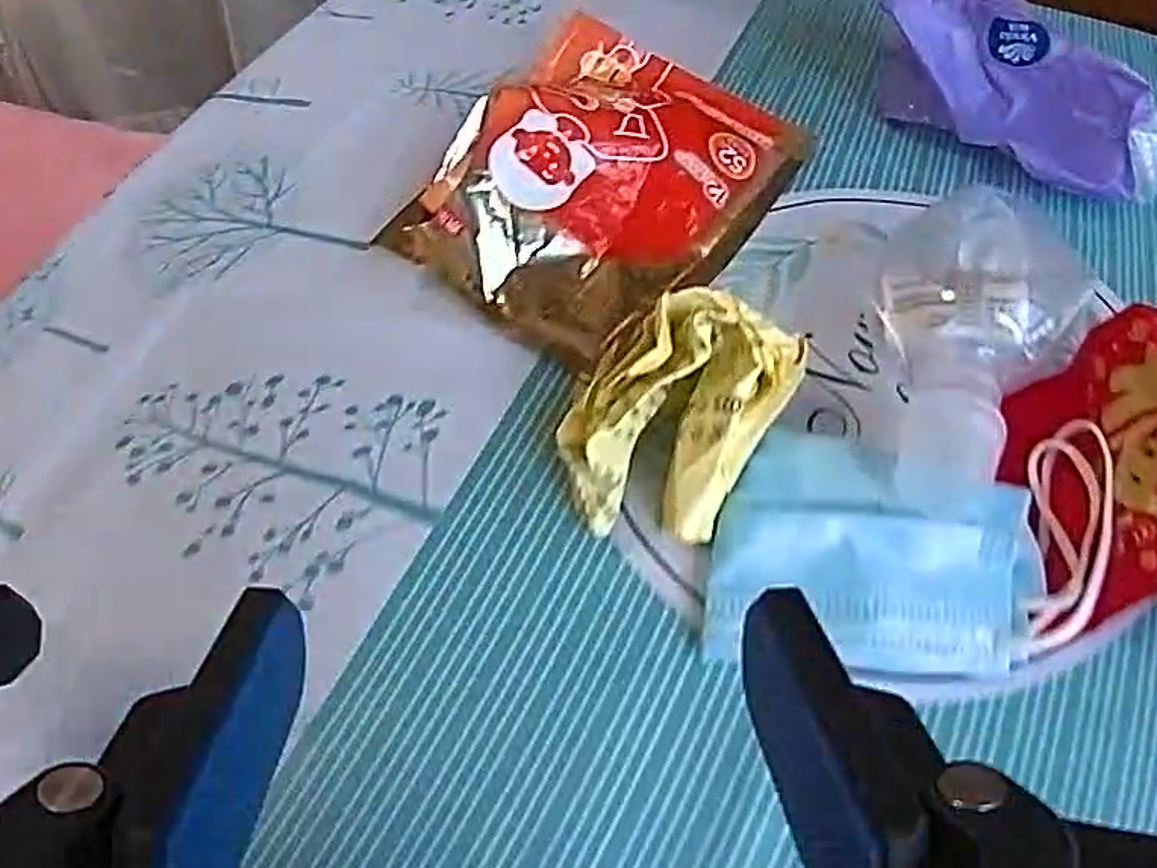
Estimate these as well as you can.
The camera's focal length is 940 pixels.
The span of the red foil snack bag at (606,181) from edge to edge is 10.7 centimetres.
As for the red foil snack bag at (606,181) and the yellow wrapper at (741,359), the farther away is the red foil snack bag.
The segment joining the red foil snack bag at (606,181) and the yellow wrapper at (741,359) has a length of 11.5 centimetres.
